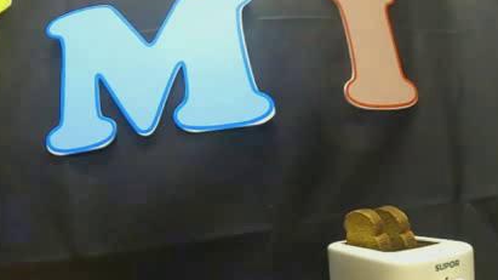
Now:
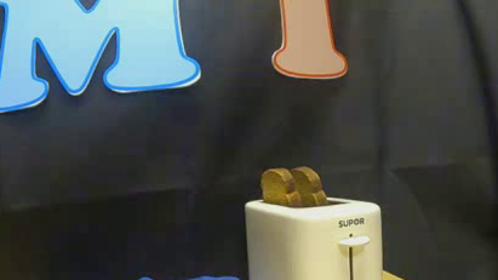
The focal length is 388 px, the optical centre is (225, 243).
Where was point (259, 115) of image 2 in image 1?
[335, 151]
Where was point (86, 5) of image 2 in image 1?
[147, 38]
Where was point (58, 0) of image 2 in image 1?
[117, 33]
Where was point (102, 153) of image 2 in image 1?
[178, 195]
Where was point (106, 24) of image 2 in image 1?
[170, 58]
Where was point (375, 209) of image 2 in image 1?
[467, 248]
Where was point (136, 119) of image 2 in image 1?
[210, 159]
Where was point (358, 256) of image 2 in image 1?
out of view
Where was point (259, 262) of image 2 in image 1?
out of view
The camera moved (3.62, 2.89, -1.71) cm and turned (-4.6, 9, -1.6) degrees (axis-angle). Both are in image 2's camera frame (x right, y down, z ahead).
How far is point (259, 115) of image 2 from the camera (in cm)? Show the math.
Match in image 1: (335, 151)
Lens distortion: too large to triangulate
Depth by eye: about 66.0 cm
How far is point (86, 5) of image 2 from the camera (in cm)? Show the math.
Match in image 1: (147, 38)
Lens distortion: too large to triangulate
Depth by eye: about 55.0 cm
